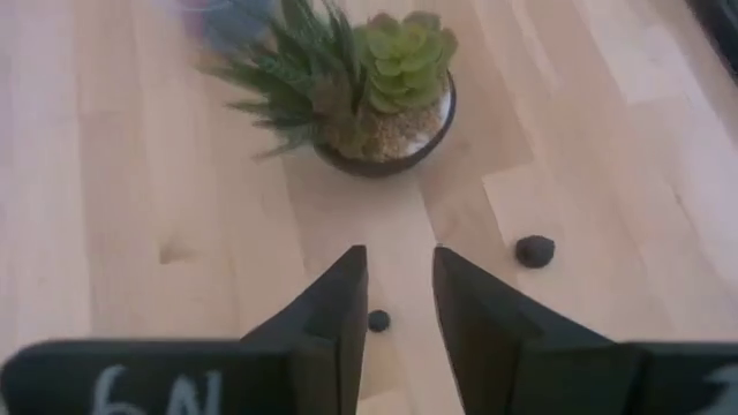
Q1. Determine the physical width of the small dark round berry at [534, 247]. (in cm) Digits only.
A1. 2.4

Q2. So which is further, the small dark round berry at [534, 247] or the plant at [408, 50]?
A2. small dark round berry

